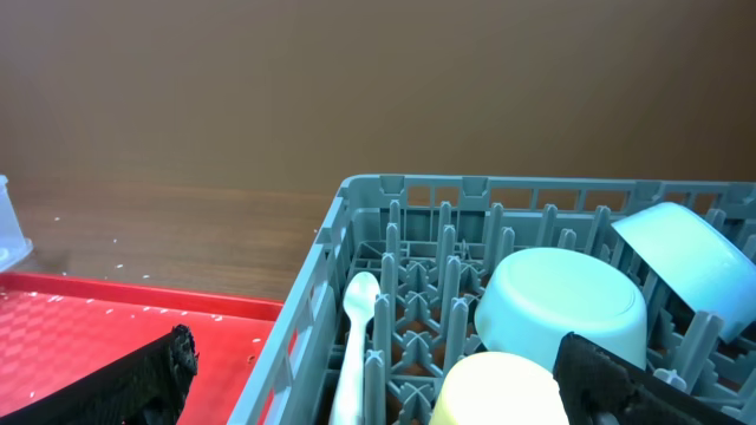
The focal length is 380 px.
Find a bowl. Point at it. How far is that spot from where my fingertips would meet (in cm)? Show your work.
Where the fingertips would meet: pixel (373, 352), depth ~ 9.5 cm
Bowl: pixel (691, 255), depth ~ 27.3 cm
Ahead = object depth - fingertip depth = 27.3 - 9.5 = 17.8 cm
Right of the fingertips ~ 22.8 cm
Down from the fingertips ~ -0.3 cm
Straight-line distance = sqrt(ahead**2 + right**2 + down**2) = sqrt(17.8**2 + 22.8**2 + (-0.3)**2) = 28.9 cm
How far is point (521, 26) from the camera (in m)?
0.511
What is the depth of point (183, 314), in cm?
38.3
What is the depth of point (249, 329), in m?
0.362
